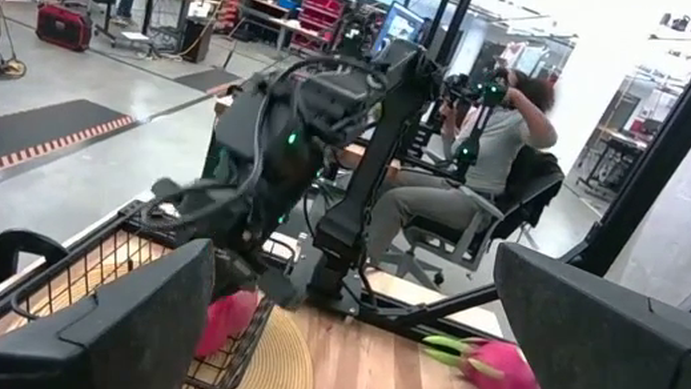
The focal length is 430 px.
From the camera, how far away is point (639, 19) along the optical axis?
14.272 ft

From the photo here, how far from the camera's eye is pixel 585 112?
4.691 m

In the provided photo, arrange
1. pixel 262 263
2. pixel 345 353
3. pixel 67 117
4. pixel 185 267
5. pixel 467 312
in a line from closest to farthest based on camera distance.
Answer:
pixel 185 267 → pixel 262 263 → pixel 345 353 → pixel 467 312 → pixel 67 117

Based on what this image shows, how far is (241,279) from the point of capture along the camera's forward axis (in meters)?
0.429

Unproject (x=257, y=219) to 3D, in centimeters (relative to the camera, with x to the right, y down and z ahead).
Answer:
(-8.6, 2.4, 41.6)

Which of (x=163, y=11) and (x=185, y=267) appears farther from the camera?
(x=163, y=11)

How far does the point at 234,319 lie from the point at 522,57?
17.148 feet

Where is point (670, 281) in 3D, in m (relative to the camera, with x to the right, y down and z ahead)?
(2.006, 0.539, 2.747)

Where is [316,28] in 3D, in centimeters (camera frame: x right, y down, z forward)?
(-35.7, -199.4, 513.7)

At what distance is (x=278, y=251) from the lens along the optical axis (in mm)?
785

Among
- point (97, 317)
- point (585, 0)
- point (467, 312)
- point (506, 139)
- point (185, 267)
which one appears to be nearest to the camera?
point (97, 317)

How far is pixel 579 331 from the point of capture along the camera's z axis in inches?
3.15

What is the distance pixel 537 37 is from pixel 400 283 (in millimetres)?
4905

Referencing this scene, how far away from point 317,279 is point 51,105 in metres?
3.246

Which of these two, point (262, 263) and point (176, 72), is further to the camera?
point (176, 72)

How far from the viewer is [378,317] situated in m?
0.727

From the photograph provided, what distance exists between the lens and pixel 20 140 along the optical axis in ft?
8.119

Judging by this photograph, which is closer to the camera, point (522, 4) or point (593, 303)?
point (593, 303)

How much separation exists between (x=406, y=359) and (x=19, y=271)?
0.580 m

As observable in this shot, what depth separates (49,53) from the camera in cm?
400.1

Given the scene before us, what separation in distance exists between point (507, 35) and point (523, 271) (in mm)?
5544

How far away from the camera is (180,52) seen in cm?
523.5

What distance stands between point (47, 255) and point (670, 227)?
3.329 m
